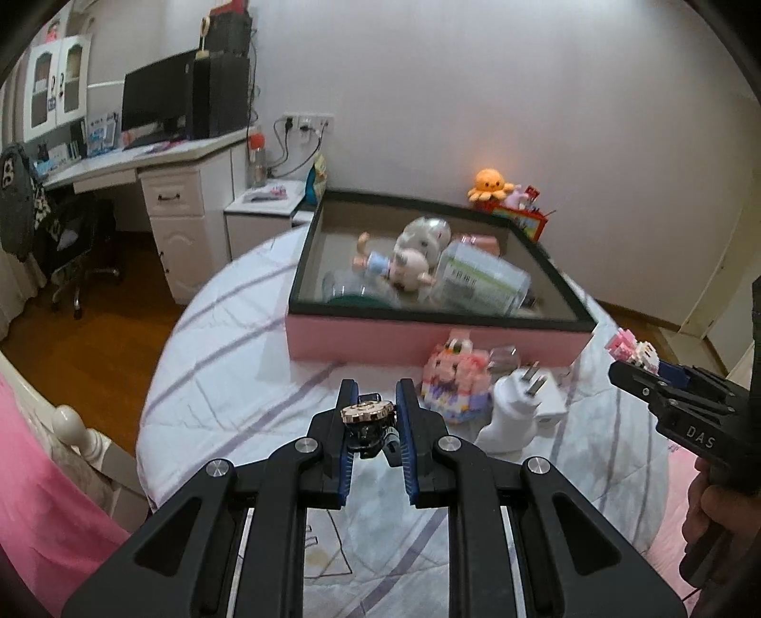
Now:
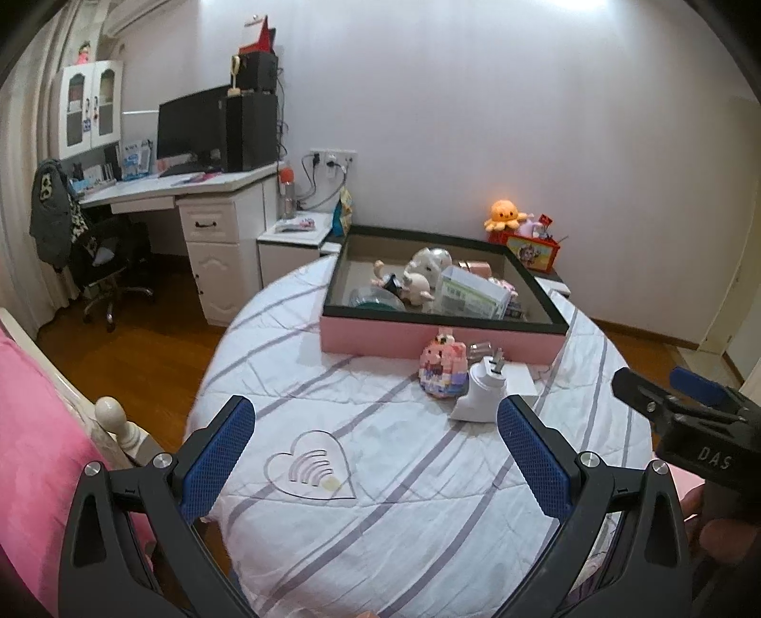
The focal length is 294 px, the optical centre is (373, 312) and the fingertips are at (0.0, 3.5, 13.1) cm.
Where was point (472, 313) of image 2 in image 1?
[482, 304]
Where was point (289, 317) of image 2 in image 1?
[248, 311]
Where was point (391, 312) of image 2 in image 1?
[382, 308]
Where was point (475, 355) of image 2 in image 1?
[494, 364]
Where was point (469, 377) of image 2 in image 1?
[492, 399]
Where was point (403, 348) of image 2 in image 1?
[399, 353]
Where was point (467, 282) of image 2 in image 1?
[476, 263]
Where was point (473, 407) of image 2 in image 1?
[497, 439]
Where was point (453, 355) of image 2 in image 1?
[474, 371]
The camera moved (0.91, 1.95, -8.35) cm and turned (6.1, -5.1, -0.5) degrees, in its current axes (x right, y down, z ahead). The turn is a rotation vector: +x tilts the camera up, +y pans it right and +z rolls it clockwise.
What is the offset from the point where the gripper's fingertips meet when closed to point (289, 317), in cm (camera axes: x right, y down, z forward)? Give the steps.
Match in image 1: (248, 311)
Lens distortion: small
Without the rotation = (248, 311) rotated by (-6.1, 5.1, 0.5) degrees = (277, 341)
Shift in y = 341 - 317 = 24 px
Pixels from centre = 341 - 312 = 29 px
Depth = (focal length * move down - pixels from centre * move ahead) / shift = (294 * 1.95 - 29 * (-8.35)) / 24 = (573.3 - (-242.15)) / 24 = 815.45 / 24 = 34.0 cm
Right of the camera: about -10.0 cm
Down from the camera: about 0.6 cm
From the fingertips = (right, down, depth) - fingertips = (-10.0, 0.6, 34.0) - (0.0, 3.5, 13.1) = (-10.0, -2.9, 20.9) cm
Between the fingers? no
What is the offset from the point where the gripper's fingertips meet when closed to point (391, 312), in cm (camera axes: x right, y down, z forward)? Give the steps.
Match in image 1: (382, 308)
Lens distortion: small
Without the rotation = (382, 308) rotated by (-6.1, 5.1, 0.5) degrees = (408, 340)
Shift in y = 340 - 312 = 28 px
Pixels from centre = 340 - 312 = 28 px
Depth = (focal length * move down - pixels from centre * move ahead) / shift = (294 * 1.95 - 28 * (-8.35)) / 28 = (573.3 - (-233.8)) / 28 = 807.1 / 28 = 28.8 cm
Right of the camera = (x - centre x) * depth / focal length = (391 - 373) * 28.8 / 294 = 1.8 cm
Down from the camera = (y - centre y) * depth / focal length = (312 - 312) * 28.8 / 294 = 0.0 cm
From the fingertips = (right, down, depth) - fingertips = (1.8, 0.0, 28.8) - (0.0, 3.5, 13.1) = (1.8, -3.5, 15.7) cm
Between the fingers? no
